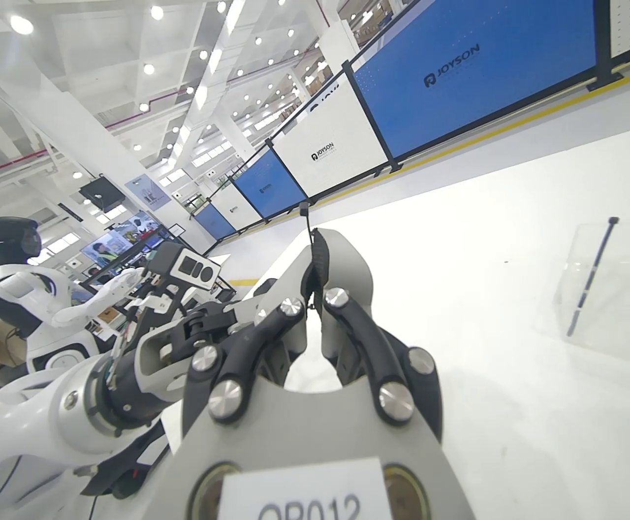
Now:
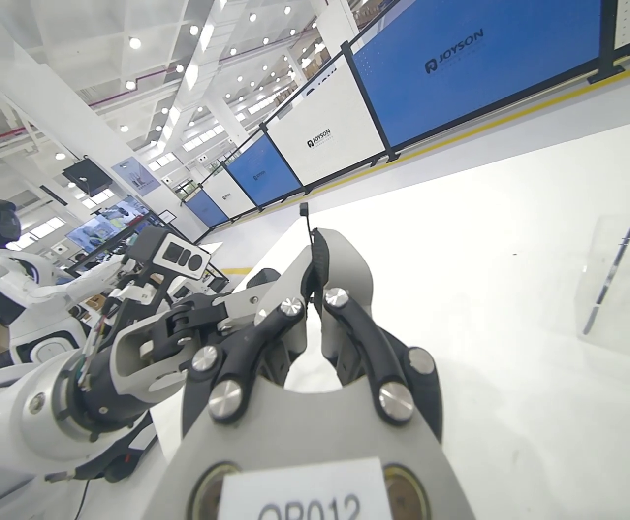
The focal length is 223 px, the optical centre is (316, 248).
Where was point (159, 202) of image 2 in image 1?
[169, 216]
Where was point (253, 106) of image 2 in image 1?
[259, 122]
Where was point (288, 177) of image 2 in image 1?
[293, 189]
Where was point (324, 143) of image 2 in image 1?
[327, 155]
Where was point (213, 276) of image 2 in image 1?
[221, 288]
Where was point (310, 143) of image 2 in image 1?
[314, 156]
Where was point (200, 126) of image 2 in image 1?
[208, 143]
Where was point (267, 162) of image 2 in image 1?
[272, 175]
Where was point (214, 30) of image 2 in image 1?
[222, 54]
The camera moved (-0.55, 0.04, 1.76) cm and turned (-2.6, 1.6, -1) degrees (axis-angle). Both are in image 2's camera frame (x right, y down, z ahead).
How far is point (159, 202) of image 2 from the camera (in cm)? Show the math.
Same point in image 1: (169, 216)
Lens distortion: small
With the camera's turn undone = (169, 216) rotated by (2.6, -1.6, 1) degrees = (159, 202)
Disparity in x = 159 - 159 = 0 px, too small to triangulate
Depth by eye ~ 470.4 cm
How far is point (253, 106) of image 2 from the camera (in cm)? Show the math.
Same point in image 1: (259, 122)
Lens distortion: small
With the camera's turn undone = (259, 122) rotated by (2.6, -1.6, 1) degrees = (253, 106)
Disparity in x = 253 - 253 = 0 px, too small to triangulate
Depth by eye ~ 524.5 cm
